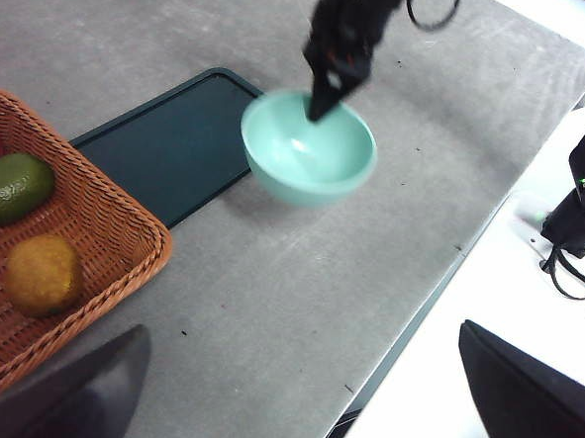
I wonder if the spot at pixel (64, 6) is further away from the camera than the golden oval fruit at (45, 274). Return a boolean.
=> true
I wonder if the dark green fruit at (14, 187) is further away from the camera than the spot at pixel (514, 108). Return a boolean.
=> false
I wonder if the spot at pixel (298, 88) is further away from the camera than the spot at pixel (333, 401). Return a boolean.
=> true
